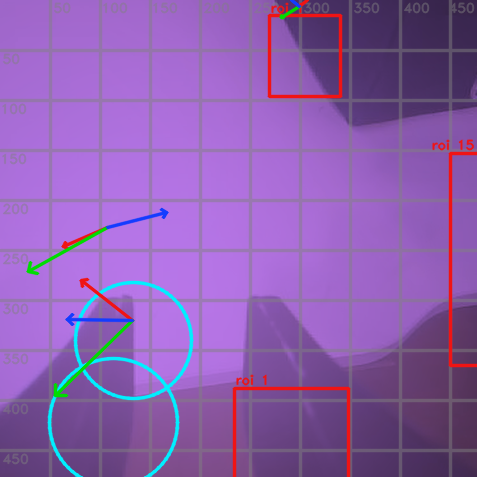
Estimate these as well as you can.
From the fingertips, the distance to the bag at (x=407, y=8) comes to twenty-eight centimetres.
